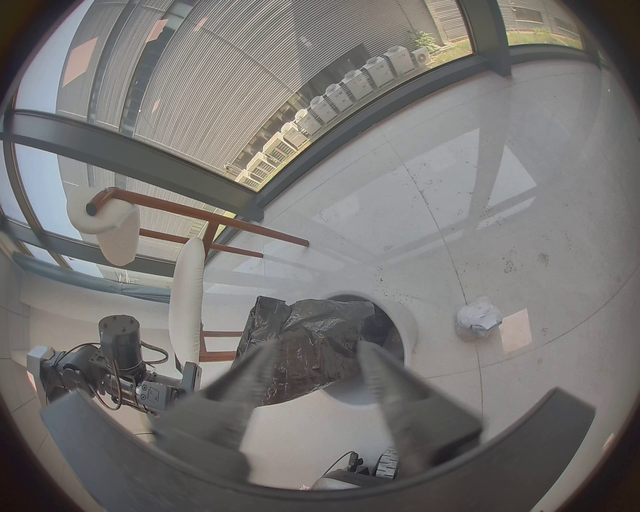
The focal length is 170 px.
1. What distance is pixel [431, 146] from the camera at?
43.6 centimeters
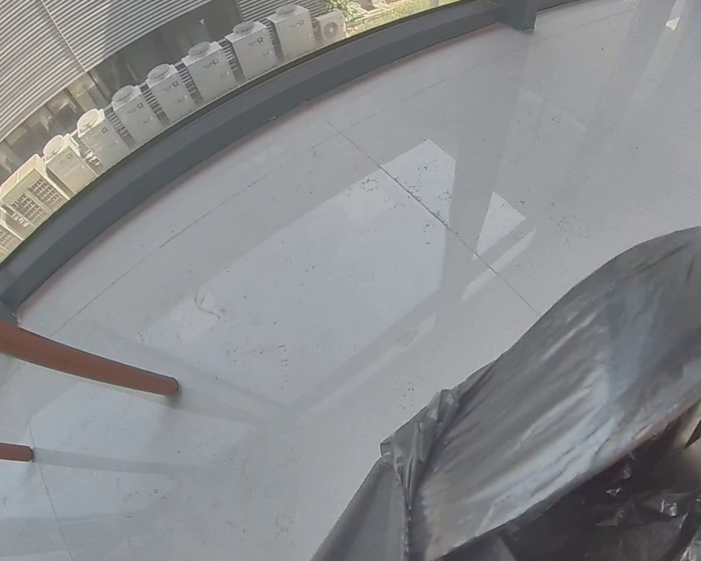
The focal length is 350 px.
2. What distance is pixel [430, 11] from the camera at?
72.6 centimeters
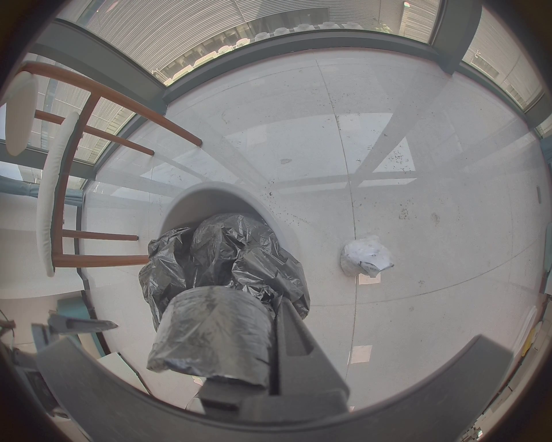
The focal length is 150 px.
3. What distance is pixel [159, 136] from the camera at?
54.7 centimeters
